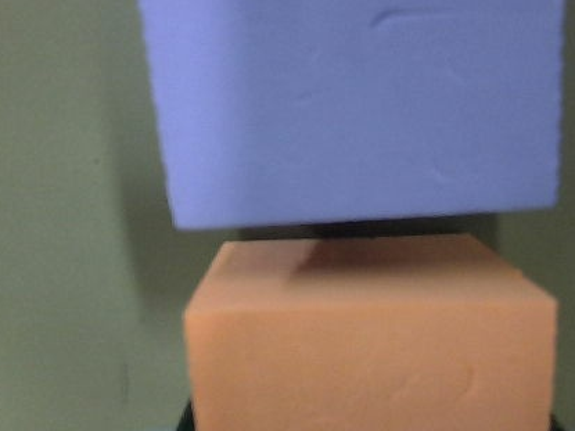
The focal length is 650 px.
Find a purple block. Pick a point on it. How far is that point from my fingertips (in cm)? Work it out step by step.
Where the fingertips would meet: pixel (358, 386), depth ≈ 15.9 cm
Purple block: pixel (344, 51), depth ≈ 9.5 cm
Forward = object depth - fingertip depth = 9.5 - 15.9 = -6.4 cm
Right of the fingertips ≈ -0.7 cm
Down from the fingertips ≈ -6.5 cm
Straight-line distance = √(forward² + right² + down²) = √((-6.4)² + (-0.7)² + (-6.5)²) = 9.1 cm
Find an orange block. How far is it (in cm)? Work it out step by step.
Position in the image: (369, 397)
Opposite edges: (193, 399), (552, 399)
Apparent span = 552 - 193 = 359 px
Physical span ≈ 6.0 cm
Distance = focal length × physical span / apparent span = 650 × 6.0 / 359 = 10.9 cm
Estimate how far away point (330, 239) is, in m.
0.156
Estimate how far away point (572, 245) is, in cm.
16.7
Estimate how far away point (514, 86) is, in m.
0.096
